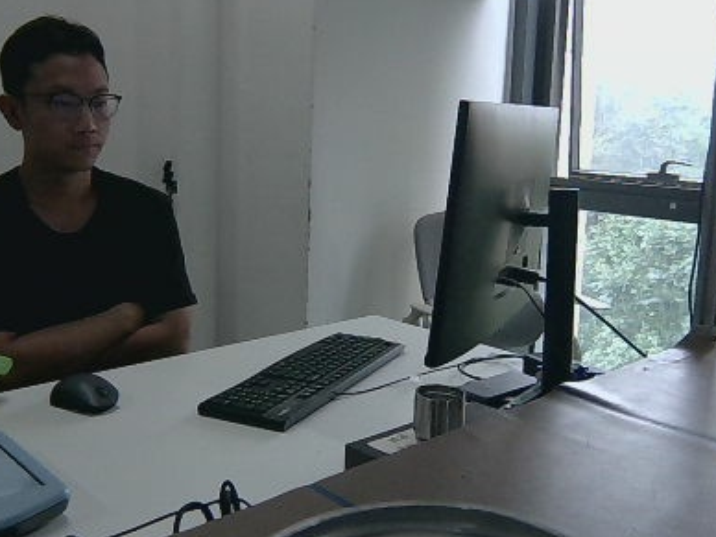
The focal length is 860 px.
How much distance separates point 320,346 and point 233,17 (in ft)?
4.582

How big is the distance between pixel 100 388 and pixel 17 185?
0.540 metres

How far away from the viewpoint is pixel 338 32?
2.457 metres

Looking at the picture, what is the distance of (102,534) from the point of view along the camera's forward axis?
0.880 m

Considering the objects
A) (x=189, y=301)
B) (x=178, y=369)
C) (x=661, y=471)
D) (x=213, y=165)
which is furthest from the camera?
(x=213, y=165)

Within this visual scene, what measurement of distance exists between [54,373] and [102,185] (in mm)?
379

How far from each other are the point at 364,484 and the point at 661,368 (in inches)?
22.60

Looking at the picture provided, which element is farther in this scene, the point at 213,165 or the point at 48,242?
the point at 213,165

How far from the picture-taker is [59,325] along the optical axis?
1.555m

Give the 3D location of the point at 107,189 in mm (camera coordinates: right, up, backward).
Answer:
(-487, 155, -1670)

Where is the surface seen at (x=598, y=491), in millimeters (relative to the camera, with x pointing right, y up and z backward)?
(221, -205, -793)

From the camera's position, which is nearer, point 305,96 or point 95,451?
point 95,451

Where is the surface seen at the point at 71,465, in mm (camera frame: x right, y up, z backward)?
(-345, -237, -1038)

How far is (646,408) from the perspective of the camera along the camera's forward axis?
1018 mm

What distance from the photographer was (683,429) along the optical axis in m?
0.955

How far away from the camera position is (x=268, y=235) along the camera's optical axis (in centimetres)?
259.7

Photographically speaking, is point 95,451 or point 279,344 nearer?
point 95,451

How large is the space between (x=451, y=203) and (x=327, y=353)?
0.561 metres

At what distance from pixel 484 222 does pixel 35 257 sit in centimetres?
88.2

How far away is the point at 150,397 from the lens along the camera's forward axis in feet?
4.225

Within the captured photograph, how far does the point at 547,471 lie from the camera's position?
830mm

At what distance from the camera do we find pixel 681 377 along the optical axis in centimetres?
114.8

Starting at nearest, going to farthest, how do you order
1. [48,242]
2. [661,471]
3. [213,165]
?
[661,471], [48,242], [213,165]
